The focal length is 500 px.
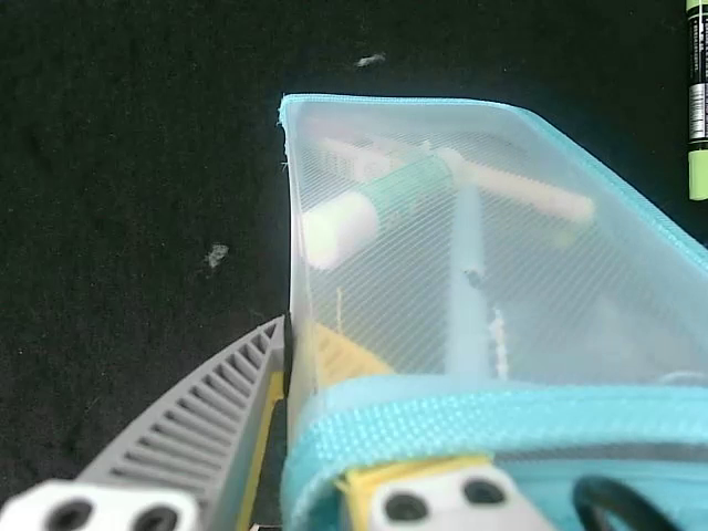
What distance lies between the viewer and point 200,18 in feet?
0.901

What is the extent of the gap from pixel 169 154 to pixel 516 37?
19.7 centimetres

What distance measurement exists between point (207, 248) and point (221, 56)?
0.105 metres

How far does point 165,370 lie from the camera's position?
0.259 meters

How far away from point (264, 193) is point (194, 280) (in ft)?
0.194

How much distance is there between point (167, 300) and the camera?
26.2 cm

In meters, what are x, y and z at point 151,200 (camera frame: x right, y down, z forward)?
(-0.108, -0.035, 0.267)

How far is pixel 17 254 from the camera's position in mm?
268

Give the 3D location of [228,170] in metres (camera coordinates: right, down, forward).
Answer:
(-0.067, -0.051, 0.267)

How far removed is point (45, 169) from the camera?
270 mm

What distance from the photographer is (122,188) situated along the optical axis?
0.880ft

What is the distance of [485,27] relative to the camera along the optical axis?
270 millimetres

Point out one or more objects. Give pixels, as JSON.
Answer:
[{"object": "pouch wall", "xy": [465, 256]}]

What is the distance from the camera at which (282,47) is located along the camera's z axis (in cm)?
27.2

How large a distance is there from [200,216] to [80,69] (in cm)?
10.7
